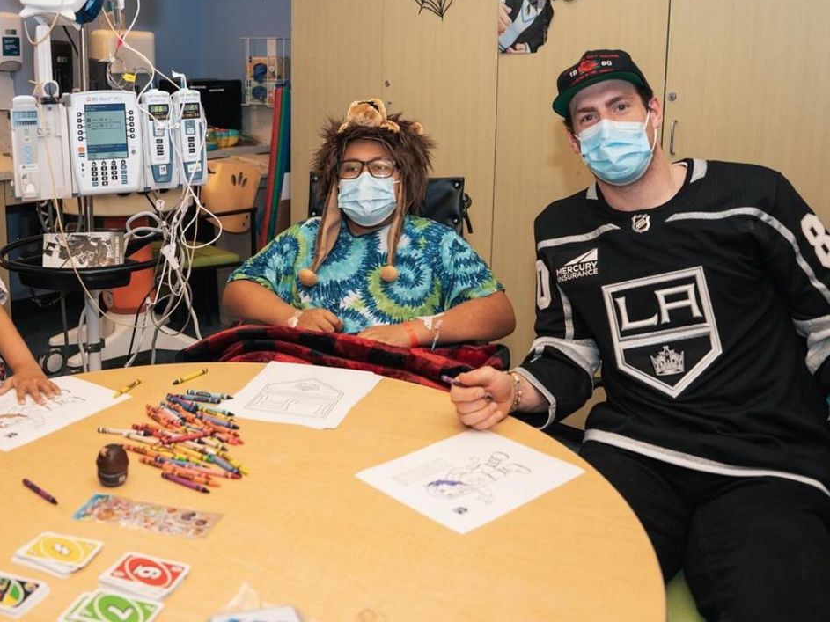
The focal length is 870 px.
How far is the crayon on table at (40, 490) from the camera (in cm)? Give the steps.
Opposite edges: (22, 480), (58, 504)
Physical size ~ 6.1 cm
Apparent size = sqrt((58 - 22)**2 + (504 - 480)**2) = 43 px
Depth = focal length * physical size / apparent size = 870 * 6.1 / 43 = 123.4 cm
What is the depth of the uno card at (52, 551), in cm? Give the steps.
Opposite edges: (13, 559), (102, 544)
Physical size ~ 11.2 cm
Apparent size = sqrt((102 - 13)**2 + (559 - 544)**2) = 90 px
Depth = focal length * physical size / apparent size = 870 * 11.2 / 90 = 108.3 cm
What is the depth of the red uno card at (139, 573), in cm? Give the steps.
Opposite edges: (99, 581), (189, 566)
Physical size ~ 10.7 cm
Apparent size = sqrt((189 - 99)**2 + (581 - 566)**2) = 91 px
Depth = focal length * physical size / apparent size = 870 * 10.7 / 91 = 102.3 cm
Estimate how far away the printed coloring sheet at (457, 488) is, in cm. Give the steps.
Opposite edges: (358, 478), (583, 471)
Physical size ~ 33.0 cm
Apparent size = sqrt((583 - 358)**2 + (478 - 471)**2) = 225 px
Depth = focal length * physical size / apparent size = 870 * 33.0 / 225 = 127.6 cm
